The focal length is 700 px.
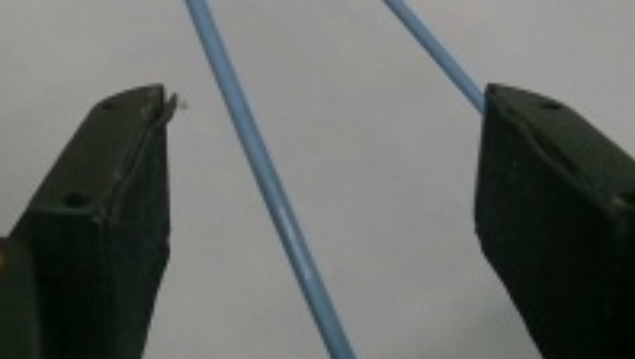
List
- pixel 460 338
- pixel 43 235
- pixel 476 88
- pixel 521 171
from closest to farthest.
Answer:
pixel 43 235 → pixel 521 171 → pixel 460 338 → pixel 476 88

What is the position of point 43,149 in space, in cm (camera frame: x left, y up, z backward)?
(9.8, 1.1, -24.0)

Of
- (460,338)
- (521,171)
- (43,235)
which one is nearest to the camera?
(43,235)

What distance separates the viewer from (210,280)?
0.762 feet

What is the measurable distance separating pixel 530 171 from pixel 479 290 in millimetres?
154

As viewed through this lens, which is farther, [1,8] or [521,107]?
[1,8]

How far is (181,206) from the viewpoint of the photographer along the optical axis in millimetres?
238

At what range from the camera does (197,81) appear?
250mm

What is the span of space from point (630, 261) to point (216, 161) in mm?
182

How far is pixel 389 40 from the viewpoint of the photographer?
257 mm

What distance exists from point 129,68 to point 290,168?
70 millimetres

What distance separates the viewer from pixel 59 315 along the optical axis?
2.90 inches

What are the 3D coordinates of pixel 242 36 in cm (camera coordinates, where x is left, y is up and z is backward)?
(2.9, 5.3, -25.5)

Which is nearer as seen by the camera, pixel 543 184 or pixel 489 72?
pixel 543 184

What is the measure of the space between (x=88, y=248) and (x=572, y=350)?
5.4cm

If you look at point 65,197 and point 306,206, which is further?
point 306,206

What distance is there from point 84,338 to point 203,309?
0.517ft

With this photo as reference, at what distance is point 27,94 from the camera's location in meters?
0.25

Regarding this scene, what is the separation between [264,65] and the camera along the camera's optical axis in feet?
0.83

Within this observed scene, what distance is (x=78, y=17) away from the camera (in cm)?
25.4

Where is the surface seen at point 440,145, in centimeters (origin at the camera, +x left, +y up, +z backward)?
(-4.2, 1.2, -24.8)

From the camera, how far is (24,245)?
0.07 metres
